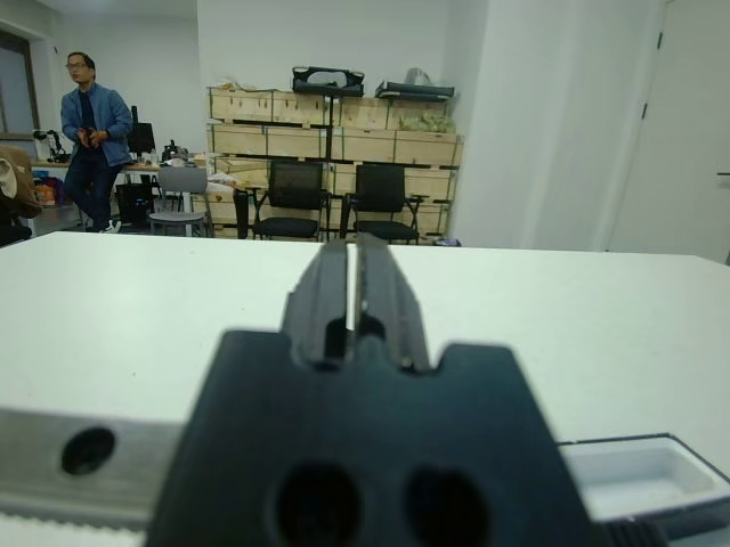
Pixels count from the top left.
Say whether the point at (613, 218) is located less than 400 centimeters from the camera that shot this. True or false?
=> True.
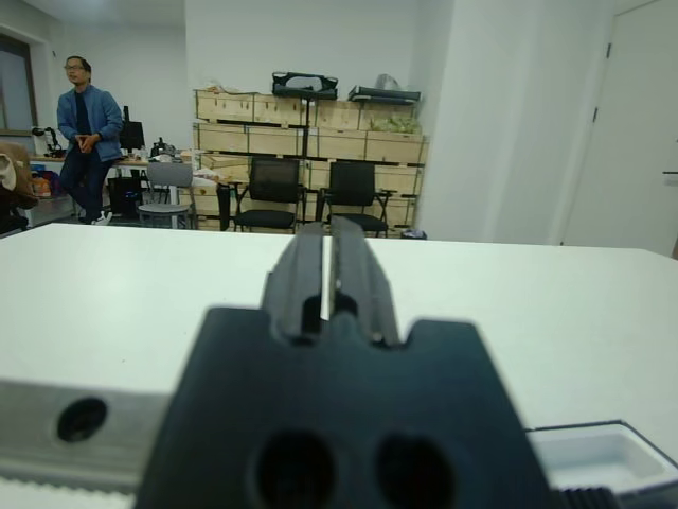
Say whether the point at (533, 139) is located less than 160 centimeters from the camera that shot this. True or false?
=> False.
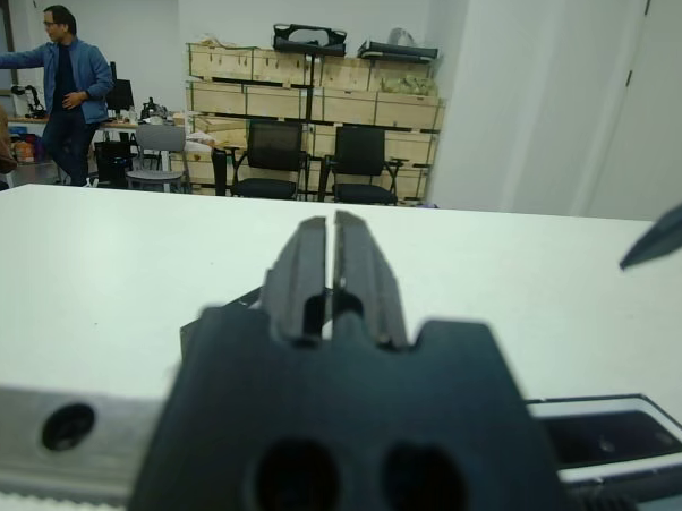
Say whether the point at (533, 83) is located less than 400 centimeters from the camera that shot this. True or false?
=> True.
